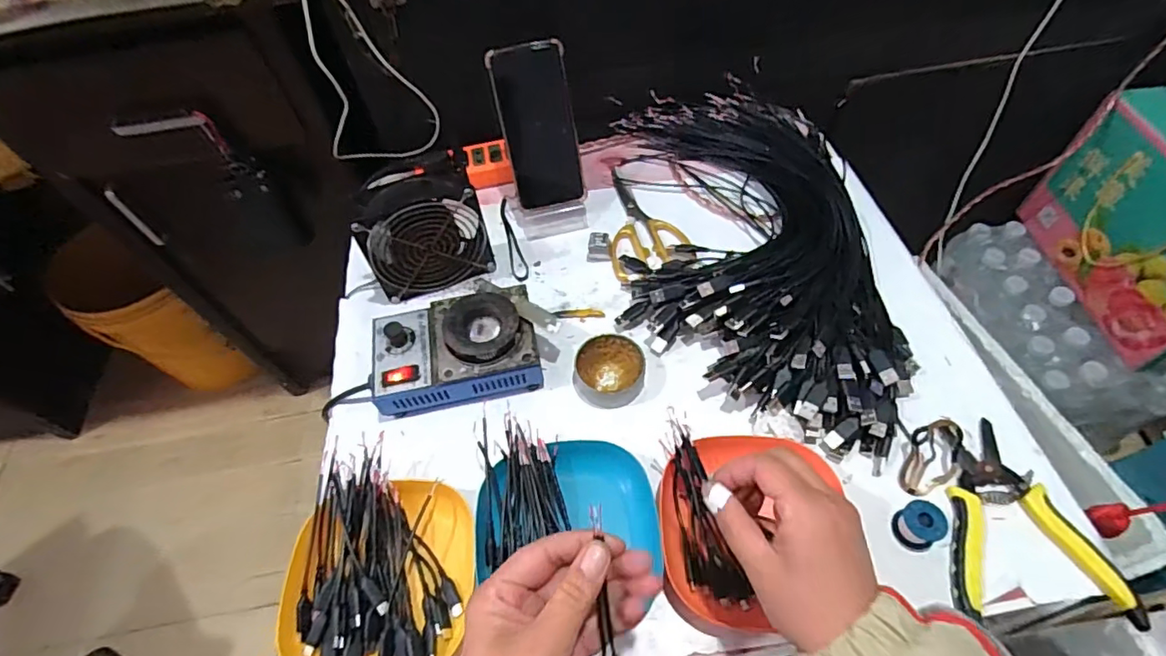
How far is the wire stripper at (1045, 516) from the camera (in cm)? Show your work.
Edges: (979, 431), (1149, 627)
Real size parallel to the image plane ≈ 20.0 cm
Size in pixels = sqrt((1149 - 979)^2 + (627 - 431)^2) = 259 px
Focal length ≈ 560 px
Distance from the camera = focal length * real size / size in pixels = 560 * 20.0 / 259 = 43.2 cm
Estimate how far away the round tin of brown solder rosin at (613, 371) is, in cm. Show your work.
Edges: (607, 334), (607, 409)
Real size parallel to the image plane ≈ 7.0 cm
Size in pixels = 409 - 334 = 75 px
Distance from the camera = focal length * real size / size in pixels = 560 * 7.0 / 75 = 52.3 cm
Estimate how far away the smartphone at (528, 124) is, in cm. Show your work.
Edges: (521, 42), (554, 206)
Real size parallel to the image plane ≈ 17.9 cm
Size in pixels = sqrt((554 - 521)^2 + (206 - 42)^2) = 167 px
Distance from the camera = focal length * real size / size in pixels = 560 * 17.9 / 167 = 60.0 cm
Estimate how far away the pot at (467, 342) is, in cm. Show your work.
Edges: (371, 369), (537, 336)
Real size parallel to the image plane ≈ 15.9 cm
Size in pixels = sqrt((537 - 371)^2 + (369 - 336)^2) = 169 px
Distance from the camera = focal length * real size / size in pixels = 560 * 15.9 / 169 = 52.7 cm
